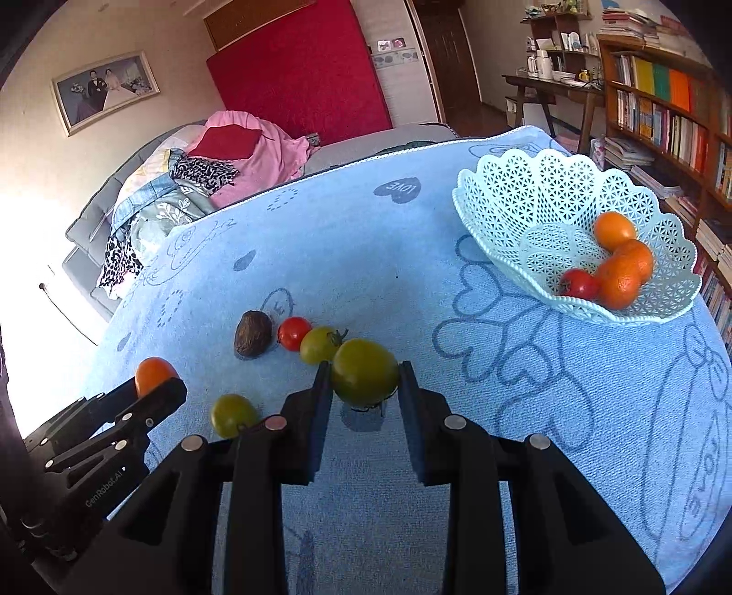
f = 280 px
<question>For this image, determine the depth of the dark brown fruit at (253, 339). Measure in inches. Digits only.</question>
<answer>8.3</answer>
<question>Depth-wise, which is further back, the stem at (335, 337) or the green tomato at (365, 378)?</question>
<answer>stem</answer>
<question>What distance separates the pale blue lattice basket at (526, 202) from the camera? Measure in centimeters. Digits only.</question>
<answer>22.9</answer>
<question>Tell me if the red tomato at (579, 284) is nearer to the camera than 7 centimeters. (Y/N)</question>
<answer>N</answer>
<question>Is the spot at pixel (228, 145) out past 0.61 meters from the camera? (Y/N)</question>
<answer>Y</answer>
